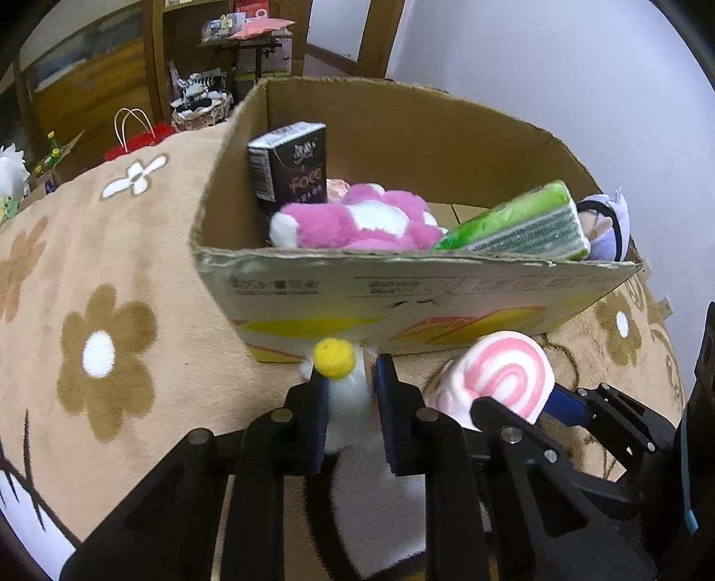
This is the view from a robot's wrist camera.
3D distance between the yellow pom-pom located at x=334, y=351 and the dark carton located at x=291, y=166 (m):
0.10
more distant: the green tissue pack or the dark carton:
dark carton
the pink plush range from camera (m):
0.13
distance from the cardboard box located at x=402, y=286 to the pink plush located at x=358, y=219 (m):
0.06
